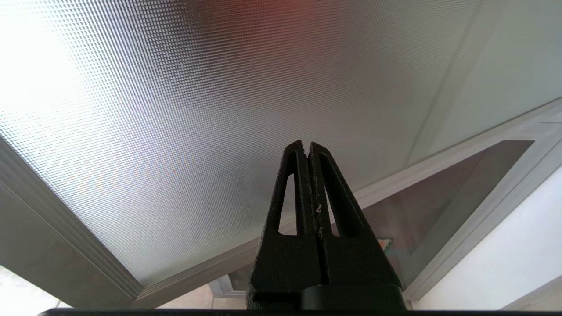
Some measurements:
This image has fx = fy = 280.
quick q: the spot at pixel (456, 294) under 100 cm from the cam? yes
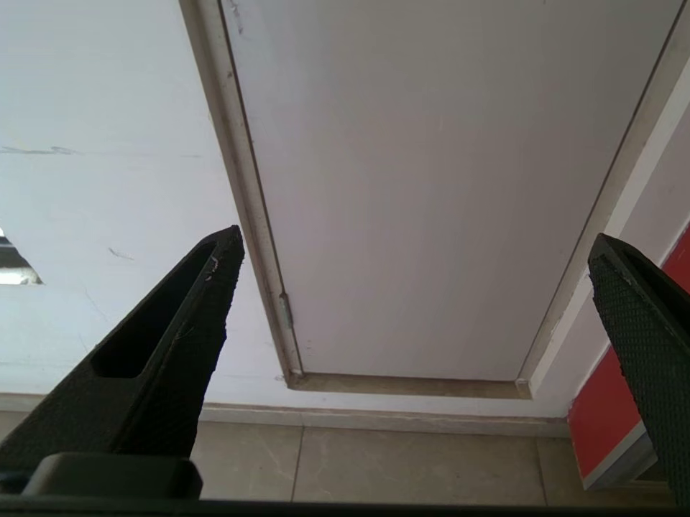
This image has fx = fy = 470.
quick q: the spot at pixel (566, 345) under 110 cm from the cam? yes
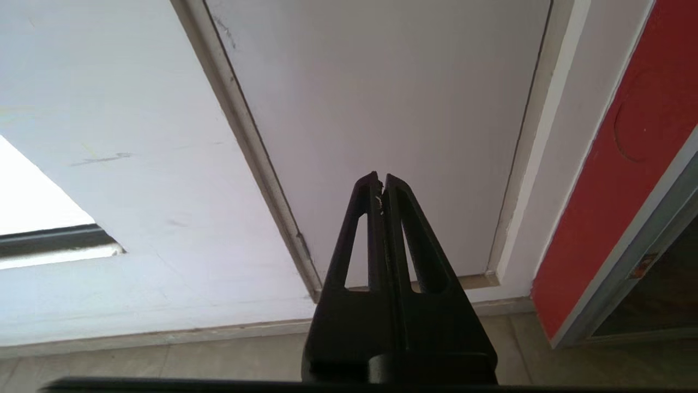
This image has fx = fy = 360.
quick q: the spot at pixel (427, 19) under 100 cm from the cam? yes
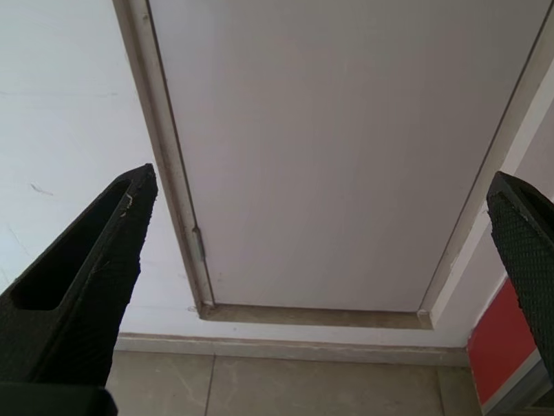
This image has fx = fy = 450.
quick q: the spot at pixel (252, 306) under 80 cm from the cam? no
